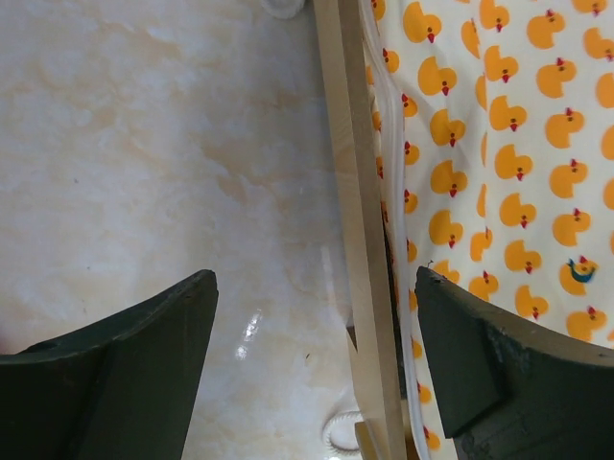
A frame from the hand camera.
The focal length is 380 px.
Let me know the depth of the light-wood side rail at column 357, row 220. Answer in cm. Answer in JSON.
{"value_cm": 18.5}
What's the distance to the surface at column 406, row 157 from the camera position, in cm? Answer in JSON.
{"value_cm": 16.8}
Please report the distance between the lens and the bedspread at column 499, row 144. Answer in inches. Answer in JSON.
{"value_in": 6.5}
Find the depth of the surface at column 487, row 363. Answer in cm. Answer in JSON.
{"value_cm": 8.5}
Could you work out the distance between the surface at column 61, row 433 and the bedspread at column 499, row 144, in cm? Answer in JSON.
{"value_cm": 17.7}
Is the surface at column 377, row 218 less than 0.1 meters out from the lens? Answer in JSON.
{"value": false}
